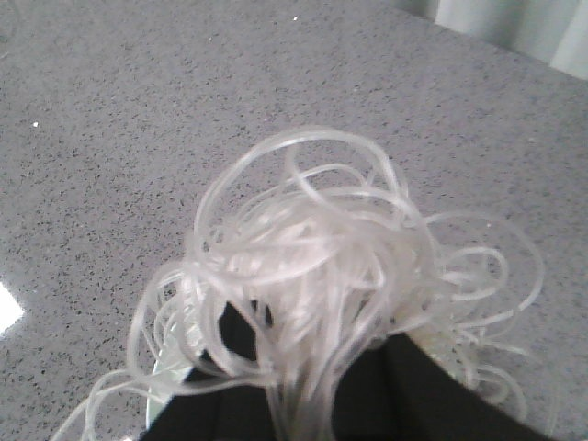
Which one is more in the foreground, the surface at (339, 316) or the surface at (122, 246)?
The surface at (339, 316).
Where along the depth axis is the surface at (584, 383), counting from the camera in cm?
27.9 cm.
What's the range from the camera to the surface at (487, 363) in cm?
29.1 cm.
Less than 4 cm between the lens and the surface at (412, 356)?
No.
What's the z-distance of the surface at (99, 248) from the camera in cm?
36.1 cm.
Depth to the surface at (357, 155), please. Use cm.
39.5 cm.
